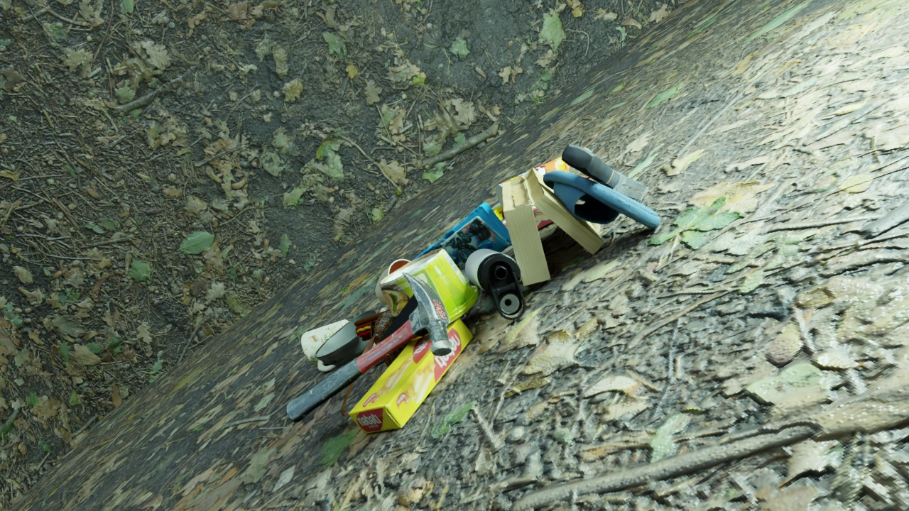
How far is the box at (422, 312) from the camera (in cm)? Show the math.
Edges: (441, 250), (441, 358)
Physical span across the line of sight ≈ 19.8 cm
Apparent span = 358 − 250 = 108 px
Focal length ≈ 650 px
Depth = focal length × physical span / apparent span = 650 × 19.8 / 108 = 119.2 cm
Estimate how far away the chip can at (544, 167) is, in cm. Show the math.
Edges: (497, 204), (576, 170)
Physical span across the line of sight ≈ 17.8 cm
Apparent span = √((576 − 497)² + (204 − 170)²) = 86 px
Depth = focal length × physical span / apparent span = 650 × 17.8 / 86 = 134.5 cm
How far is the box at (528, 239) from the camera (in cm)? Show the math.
Edges: (502, 182), (549, 279)
Physical span across the line of sight ≈ 17.9 cm
Apparent span = √((549 − 502)² + (279 − 182)²) = 108 px
Depth = focal length × physical span / apparent span = 650 × 17.9 / 108 = 107.7 cm
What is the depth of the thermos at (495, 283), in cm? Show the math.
Edges: (470, 254), (523, 311)
Physical span across the line of sight ≈ 12.6 cm
Apparent span = √((523 − 470)² + (311 − 254)²) = 78 px
Depth = focal length × physical span / apparent span = 650 × 12.6 / 78 = 105.0 cm
